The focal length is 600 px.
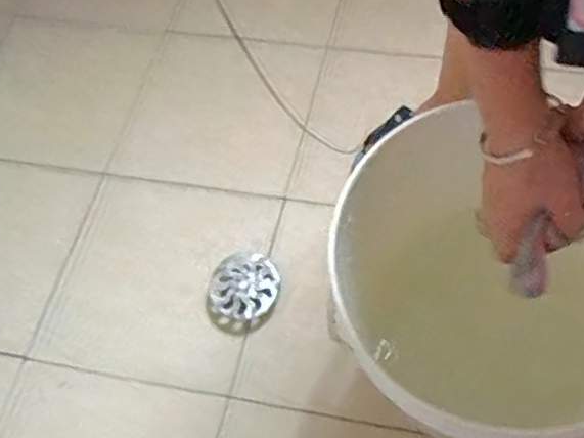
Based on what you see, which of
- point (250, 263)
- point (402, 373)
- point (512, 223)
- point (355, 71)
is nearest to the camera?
point (512, 223)

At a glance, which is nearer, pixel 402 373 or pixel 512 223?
pixel 512 223

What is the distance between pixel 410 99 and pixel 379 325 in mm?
415

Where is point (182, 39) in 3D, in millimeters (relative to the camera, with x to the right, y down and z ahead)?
(-182, -309, 1087)

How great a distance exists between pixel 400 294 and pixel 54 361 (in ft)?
1.626

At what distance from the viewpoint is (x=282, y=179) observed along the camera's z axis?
93.0 cm

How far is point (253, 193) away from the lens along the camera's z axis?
92.8 cm

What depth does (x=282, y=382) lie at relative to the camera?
79.0 centimetres

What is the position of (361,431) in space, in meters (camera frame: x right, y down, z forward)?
(0.091, 0.271, 0.749)

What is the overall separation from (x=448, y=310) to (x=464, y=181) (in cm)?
14.9

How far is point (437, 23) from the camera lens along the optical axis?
1007mm

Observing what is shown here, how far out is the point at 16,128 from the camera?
1.123 m

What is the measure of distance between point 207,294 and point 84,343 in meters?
0.178

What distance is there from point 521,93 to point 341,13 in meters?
0.750

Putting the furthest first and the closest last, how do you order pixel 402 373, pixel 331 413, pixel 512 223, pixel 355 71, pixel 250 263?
pixel 355 71 → pixel 250 263 → pixel 331 413 → pixel 402 373 → pixel 512 223

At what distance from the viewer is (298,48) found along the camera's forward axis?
1031 millimetres

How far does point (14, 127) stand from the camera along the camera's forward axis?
3.688ft

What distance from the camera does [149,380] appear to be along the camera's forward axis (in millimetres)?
829

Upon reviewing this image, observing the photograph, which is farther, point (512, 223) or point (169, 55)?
point (169, 55)

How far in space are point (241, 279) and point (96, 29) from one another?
664 millimetres

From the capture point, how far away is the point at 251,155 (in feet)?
3.121

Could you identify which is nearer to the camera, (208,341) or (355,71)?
(208,341)

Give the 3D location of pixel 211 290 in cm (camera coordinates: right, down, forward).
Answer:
(-10.7, 10.0, 85.3)
